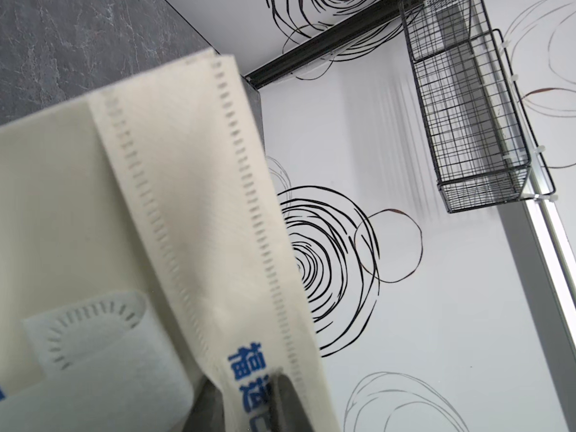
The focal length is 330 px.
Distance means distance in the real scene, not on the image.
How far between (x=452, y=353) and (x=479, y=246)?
0.525 feet

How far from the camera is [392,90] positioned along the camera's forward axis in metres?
0.661

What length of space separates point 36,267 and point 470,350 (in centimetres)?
59.1

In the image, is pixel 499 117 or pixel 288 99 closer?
pixel 499 117

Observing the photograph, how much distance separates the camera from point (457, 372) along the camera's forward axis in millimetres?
532

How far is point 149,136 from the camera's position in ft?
0.212

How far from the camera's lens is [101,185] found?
0.067 m

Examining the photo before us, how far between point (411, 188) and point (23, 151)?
2.010ft

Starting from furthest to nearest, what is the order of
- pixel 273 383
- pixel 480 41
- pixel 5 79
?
pixel 480 41, pixel 5 79, pixel 273 383

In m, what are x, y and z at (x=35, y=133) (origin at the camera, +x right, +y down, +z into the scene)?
(-0.055, -0.017, 0.064)

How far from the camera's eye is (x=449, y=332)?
546 mm

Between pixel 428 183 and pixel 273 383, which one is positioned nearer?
pixel 273 383

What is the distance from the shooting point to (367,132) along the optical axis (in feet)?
2.182

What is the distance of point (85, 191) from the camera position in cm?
6.7

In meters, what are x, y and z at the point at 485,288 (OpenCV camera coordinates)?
(0.293, 0.101, 0.536)

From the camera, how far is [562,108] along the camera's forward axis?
1.758 feet

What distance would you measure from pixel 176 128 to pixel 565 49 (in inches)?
27.24

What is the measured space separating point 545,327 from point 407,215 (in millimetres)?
229

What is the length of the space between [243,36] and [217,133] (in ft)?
2.245

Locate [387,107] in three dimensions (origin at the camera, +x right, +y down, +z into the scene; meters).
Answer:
(0.189, -0.200, 0.659)

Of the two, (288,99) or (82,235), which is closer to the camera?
(82,235)

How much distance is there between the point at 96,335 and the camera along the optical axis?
2.89 inches

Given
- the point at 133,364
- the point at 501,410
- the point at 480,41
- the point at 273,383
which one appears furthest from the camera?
the point at 480,41
